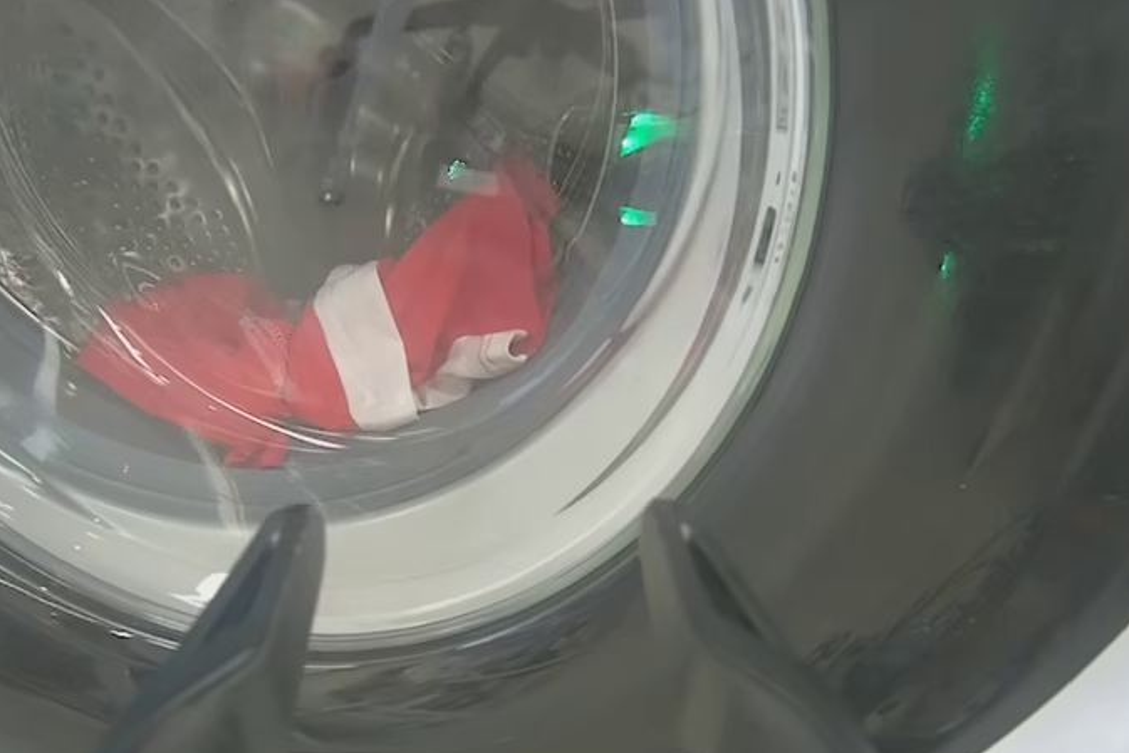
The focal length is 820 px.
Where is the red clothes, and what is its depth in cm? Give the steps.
Pixel: (344, 346)
Opposite edges: (138, 405), (550, 257)
Apparent size = √((550 − 138)² + (405 − 257)²) = 438 px
Physical size ≈ 20.1 cm
Depth = focal length × physical size ÷ apparent size = 820 × 20.1 ÷ 438 = 37.6 cm
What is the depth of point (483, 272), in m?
0.387
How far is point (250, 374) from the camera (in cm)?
39.4
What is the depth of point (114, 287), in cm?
38.0
